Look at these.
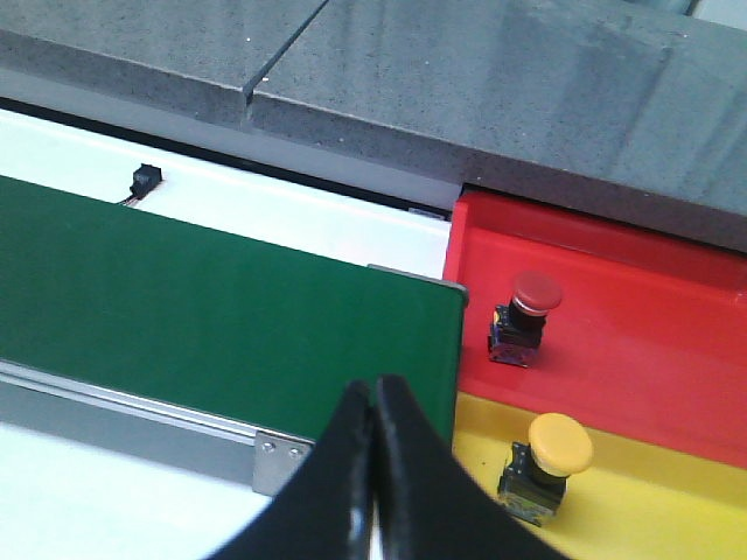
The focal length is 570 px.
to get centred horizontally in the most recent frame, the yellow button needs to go left.
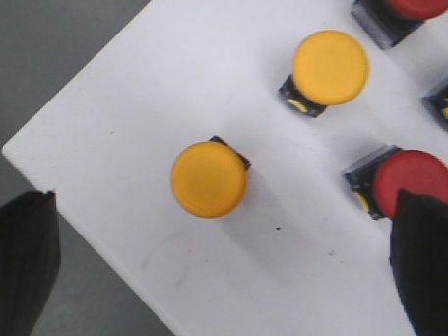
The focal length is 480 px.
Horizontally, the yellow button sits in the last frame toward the right.
